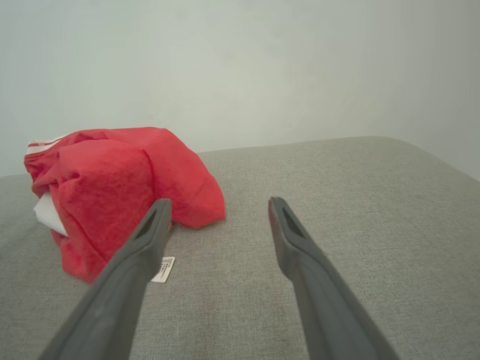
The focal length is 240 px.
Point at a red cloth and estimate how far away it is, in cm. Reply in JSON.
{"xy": [106, 170], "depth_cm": 17.5}
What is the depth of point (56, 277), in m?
0.219
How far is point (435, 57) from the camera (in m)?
0.549
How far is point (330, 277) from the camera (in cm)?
6.8
